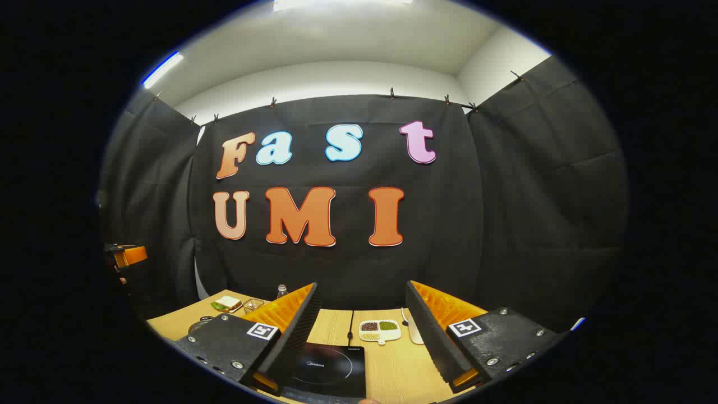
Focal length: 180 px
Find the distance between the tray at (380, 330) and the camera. approx. 510 mm
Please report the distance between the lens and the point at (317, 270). approx. 786 mm
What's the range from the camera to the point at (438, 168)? approx. 831 mm
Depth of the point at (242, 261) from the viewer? approx. 780 mm
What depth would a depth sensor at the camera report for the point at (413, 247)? approx. 794 mm
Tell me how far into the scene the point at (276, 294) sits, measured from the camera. approx. 772 mm
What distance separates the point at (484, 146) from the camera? approx. 788 mm
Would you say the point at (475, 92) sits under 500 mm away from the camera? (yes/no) no
